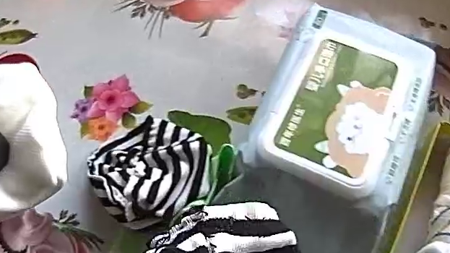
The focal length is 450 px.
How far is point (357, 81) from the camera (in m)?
0.227
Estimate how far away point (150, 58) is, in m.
0.339
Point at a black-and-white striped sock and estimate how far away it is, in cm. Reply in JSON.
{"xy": [148, 174], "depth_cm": 26.3}
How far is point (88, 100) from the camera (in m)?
0.334
